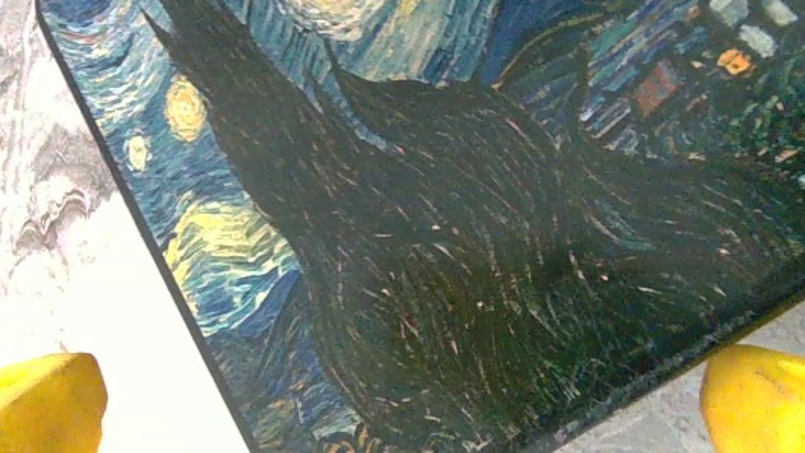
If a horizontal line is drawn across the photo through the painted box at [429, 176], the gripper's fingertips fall below it.
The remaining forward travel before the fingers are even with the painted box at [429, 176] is 2 cm.
